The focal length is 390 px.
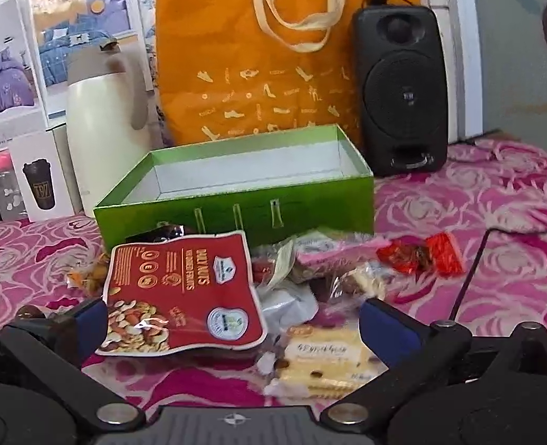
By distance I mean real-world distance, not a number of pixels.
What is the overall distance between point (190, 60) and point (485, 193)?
0.43 meters

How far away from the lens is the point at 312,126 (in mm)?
539

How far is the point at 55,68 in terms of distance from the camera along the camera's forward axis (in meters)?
0.57

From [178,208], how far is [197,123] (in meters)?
0.23

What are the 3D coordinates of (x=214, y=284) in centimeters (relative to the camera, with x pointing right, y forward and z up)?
(-4.3, 28.3, -4.6)

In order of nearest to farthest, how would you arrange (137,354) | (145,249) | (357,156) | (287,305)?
(137,354) → (287,305) → (145,249) → (357,156)

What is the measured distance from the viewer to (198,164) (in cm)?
56.0

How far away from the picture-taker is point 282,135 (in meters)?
0.54

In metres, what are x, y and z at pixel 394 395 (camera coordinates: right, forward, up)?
(0.022, 0.064, -0.031)

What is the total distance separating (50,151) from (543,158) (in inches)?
30.69

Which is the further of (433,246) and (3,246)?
(3,246)

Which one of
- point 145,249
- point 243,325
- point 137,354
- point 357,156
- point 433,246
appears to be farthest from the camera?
point 357,156

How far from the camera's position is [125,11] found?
542 millimetres

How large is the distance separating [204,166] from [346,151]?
0.677ft

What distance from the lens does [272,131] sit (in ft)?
1.86

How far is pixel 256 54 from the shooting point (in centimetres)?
53.2

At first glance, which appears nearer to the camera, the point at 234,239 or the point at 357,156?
the point at 234,239

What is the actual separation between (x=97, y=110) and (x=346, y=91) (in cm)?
37.5

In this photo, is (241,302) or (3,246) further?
(3,246)

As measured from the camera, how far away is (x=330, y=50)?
0.54m

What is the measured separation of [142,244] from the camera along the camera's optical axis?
32.9cm

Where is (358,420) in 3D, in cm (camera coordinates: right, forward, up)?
(1.4, 5.8, -3.2)

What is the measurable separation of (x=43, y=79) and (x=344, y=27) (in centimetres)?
51.5
